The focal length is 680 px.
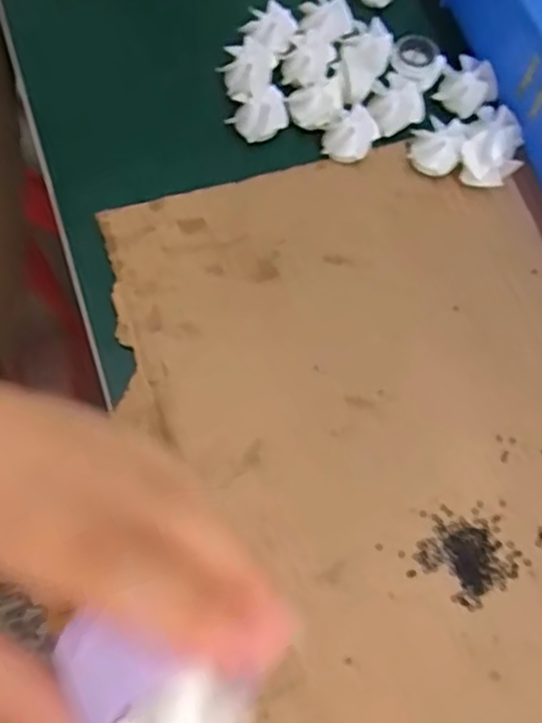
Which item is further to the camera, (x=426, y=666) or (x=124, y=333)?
(x=124, y=333)

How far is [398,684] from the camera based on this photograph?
294 mm

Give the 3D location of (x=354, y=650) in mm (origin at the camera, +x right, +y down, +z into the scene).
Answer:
(38, 130, 298)

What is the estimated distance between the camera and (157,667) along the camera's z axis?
14.6cm

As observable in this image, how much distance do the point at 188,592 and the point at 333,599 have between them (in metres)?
0.17

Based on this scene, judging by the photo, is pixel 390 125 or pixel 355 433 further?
pixel 390 125

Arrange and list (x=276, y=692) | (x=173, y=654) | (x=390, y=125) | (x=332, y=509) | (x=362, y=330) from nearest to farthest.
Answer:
(x=173, y=654) < (x=276, y=692) < (x=332, y=509) < (x=362, y=330) < (x=390, y=125)

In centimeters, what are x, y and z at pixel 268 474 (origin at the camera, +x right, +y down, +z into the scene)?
(-0.1, 5.5, 32.7)

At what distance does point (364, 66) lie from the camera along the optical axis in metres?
0.41

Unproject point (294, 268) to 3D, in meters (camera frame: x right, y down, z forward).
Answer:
(0.012, -0.050, 0.373)

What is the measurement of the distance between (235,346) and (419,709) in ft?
0.63

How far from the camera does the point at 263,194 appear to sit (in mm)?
392

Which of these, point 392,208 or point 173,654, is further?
point 392,208

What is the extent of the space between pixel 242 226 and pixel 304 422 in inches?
4.65

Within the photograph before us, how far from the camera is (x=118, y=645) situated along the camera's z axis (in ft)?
0.48

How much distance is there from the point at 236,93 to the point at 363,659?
0.32 meters

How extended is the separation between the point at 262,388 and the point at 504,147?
18.5 centimetres

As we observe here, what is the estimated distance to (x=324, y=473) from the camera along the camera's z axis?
33.0 cm

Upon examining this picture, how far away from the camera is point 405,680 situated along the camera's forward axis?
0.29 meters

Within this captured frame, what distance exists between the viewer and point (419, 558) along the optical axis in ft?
1.04

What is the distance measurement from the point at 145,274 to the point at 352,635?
8.25 inches

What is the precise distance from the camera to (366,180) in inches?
15.84

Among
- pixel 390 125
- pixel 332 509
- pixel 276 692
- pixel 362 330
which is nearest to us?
pixel 276 692
